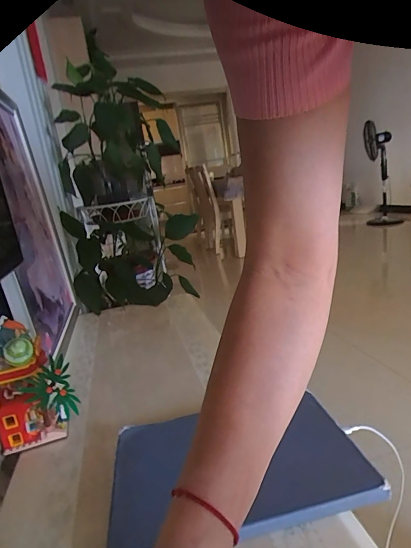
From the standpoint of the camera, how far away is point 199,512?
0.20 meters

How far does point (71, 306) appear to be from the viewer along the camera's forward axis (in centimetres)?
94.7

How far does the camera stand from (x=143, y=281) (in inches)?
56.04

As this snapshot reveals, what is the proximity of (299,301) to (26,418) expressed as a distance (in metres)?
0.43

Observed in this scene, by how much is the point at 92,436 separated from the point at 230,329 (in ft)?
1.07

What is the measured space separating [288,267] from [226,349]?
0.08 metres

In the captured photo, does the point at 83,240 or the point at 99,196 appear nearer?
the point at 83,240

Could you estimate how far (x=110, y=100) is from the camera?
119.4cm

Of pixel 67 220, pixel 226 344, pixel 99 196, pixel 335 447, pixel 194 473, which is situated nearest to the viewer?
pixel 194 473

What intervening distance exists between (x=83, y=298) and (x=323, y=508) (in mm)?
871

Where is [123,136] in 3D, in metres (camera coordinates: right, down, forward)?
(-0.284, -0.477, 1.251)

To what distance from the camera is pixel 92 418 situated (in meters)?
0.54

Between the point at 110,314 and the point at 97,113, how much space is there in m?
0.67

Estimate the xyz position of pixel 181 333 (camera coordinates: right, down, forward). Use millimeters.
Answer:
(-54, 132, 807)

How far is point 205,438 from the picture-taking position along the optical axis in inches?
9.09

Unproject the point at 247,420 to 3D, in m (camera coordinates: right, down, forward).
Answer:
(0.028, 0.096, 0.235)

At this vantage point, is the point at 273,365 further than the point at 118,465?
No

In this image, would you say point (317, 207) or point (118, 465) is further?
point (118, 465)

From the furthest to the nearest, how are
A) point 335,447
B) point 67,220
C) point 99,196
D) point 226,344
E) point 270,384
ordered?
point 99,196 > point 67,220 > point 335,447 > point 226,344 > point 270,384

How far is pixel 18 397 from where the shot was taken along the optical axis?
48.8cm

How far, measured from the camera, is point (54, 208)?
100.4 centimetres

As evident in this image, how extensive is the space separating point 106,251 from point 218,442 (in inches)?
47.70

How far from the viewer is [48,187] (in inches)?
39.66
